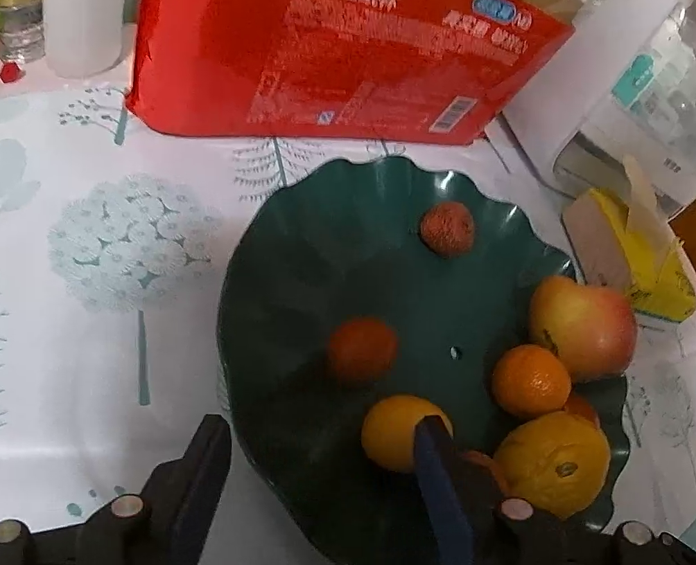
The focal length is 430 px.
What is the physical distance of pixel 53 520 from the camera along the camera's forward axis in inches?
4.34

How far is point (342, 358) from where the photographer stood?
0.169 meters

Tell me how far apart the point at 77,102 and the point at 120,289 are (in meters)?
0.160

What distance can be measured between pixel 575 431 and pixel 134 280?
0.205 m

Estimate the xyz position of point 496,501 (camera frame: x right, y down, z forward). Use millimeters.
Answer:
(33, 47, 80)

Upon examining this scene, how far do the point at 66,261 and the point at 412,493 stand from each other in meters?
0.188

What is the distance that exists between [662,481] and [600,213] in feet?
0.720

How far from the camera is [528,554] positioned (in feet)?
0.200

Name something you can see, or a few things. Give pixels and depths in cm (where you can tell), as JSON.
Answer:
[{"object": "white appliance", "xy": [658, 78]}, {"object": "red tomato", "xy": [361, 349], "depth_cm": 17.0}, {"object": "yellow tissue box", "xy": [631, 250], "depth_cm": 27.7}, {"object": "dark green wavy plate", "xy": [319, 264], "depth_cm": 20.9}]

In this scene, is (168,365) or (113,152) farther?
(113,152)

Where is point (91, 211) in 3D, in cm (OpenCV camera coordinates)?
(-12.9, -3.9, 18.8)

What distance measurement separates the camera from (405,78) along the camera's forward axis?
0.245 metres

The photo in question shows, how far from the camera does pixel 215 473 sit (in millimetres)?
93

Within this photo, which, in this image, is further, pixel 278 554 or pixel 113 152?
pixel 113 152

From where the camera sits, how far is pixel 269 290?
0.180 meters

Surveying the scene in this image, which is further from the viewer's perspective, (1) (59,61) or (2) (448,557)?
(1) (59,61)

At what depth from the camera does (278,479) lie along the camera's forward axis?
5.13 inches

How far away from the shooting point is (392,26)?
201 millimetres
